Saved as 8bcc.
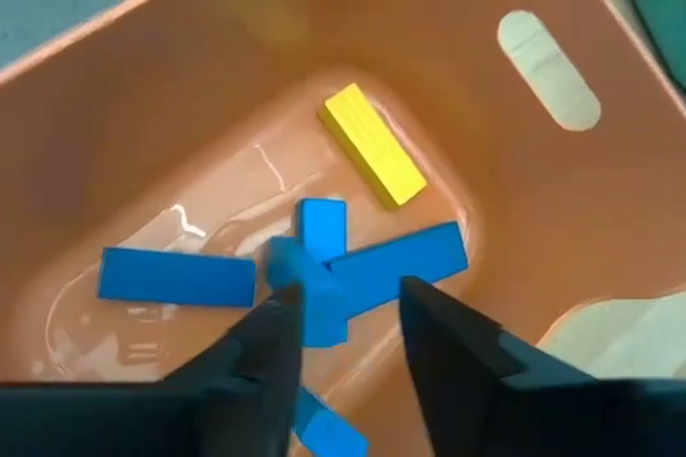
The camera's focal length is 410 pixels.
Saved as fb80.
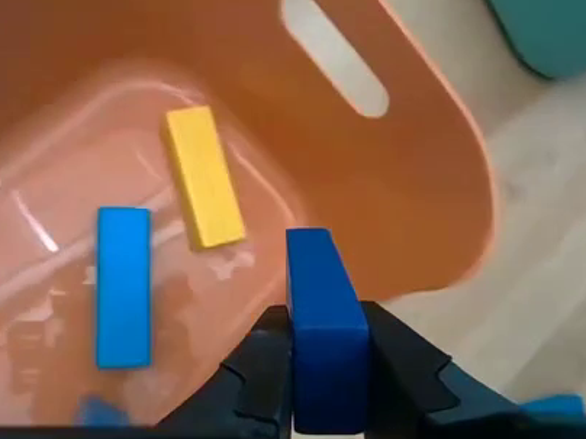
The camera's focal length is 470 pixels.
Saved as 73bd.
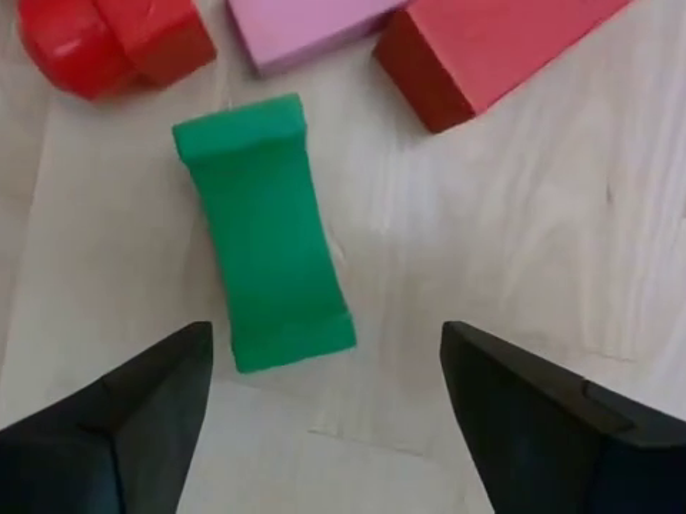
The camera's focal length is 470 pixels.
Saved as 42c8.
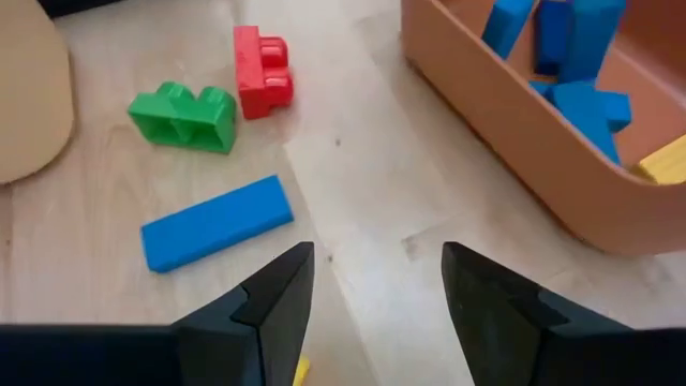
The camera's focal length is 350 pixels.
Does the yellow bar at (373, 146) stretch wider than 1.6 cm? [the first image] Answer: yes
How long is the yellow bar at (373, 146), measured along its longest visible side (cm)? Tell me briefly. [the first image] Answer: Approximately 7.3 cm.
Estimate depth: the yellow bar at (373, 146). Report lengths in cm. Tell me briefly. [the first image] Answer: The yellow bar at (373, 146) sits about 23.2 cm away.
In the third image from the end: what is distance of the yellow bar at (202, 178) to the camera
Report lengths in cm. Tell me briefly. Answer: Close to 23.9 cm.
